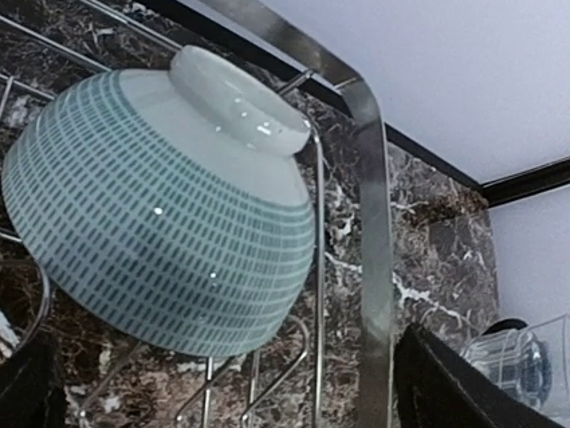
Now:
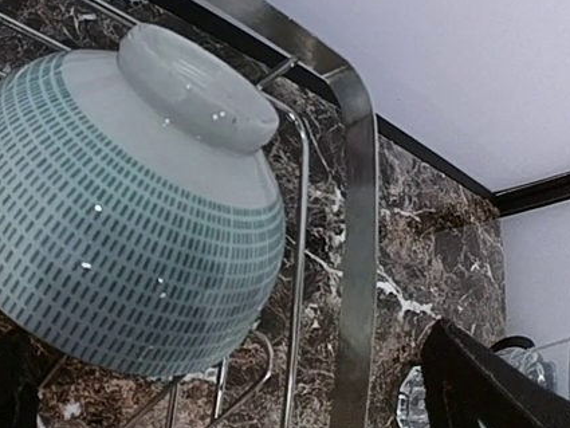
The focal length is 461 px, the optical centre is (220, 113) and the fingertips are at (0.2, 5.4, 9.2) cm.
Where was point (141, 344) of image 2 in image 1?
[210, 327]
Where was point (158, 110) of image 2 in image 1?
[212, 121]
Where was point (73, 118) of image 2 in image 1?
[144, 133]
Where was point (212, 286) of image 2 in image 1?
[268, 272]
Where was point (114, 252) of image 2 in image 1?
[191, 248]
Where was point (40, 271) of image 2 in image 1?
[125, 269]
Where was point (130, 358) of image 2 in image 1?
[200, 341]
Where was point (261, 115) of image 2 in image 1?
[297, 124]
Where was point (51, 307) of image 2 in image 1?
[134, 301]
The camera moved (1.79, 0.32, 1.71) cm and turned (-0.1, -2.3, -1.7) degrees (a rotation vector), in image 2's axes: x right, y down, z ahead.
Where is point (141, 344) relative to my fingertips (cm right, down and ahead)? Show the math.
Same point in image 1: (210, 327)
Lens distortion: large, but it mostly cancels out here
Corrected for the turn = (210, 327) rotated by (0.1, 2.3, 1.7) degrees = (222, 326)
Shift in x = 222 − 141 = 81 px
Pixels from centre = 222 − 220 = 2 px
Depth = (focal length × move right − pixels from centre × move ahead) / shift = (461 × 1.79 − 2 × 1.71) / 81 = (825.19 − 3.42) / 81 = 821.77 / 81 = 10.1 cm
Right of the camera ≈ -1.9 cm
Down from the camera ≈ 5.6 cm
Offset = (right, down, depth) − fingertips = (-1.9, 5.6, 10.1) − (0.2, 5.4, 9.2) = (-2.1, 0.2, 0.9) cm
Would closing now pinch that exact spot? maybe
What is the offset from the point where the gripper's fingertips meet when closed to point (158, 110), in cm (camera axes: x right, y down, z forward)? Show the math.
Same point in image 1: (212, 121)
Lens distortion: small
Corrected for the turn = (212, 121) rotated by (0.1, 2.3, 1.7) degrees = (230, 120)
Shift in x = 230 − 158 = 72 px
Pixels from centre = 230 − 220 = 10 px
Depth = (focal length × move right − pixels from centre × move ahead) / shift = (461 × 1.79 − 10 × 1.71) / 72 = (825.19 − 17.1) / 72 = 808.09 / 72 = 11.2 cm
Right of the camera = (x − centre x) × depth / focal length = (158 − 220) × 11.2 / 461 = -1.5 cm
Down from the camera = (y − centre y) × depth / focal length = (110 − 113) × 11.2 / 461 = -0.1 cm
Offset = (right, down, depth) − fingertips = (-1.5, -0.1, 11.2) − (0.2, 5.4, 9.2) = (-1.7, -5.5, 2.0) cm
Would closing now pinch that exact spot? no
